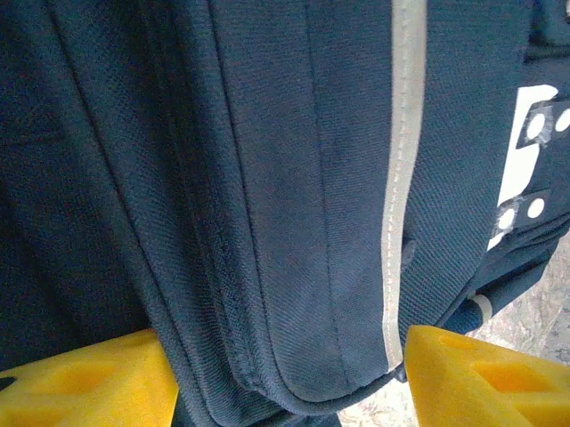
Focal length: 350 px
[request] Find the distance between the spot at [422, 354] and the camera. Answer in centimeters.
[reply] 8.1cm
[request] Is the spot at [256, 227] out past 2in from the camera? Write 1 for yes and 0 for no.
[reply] 1
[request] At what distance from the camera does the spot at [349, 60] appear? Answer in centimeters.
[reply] 8.8cm
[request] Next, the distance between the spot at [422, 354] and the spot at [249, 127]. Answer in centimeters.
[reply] 6.5cm
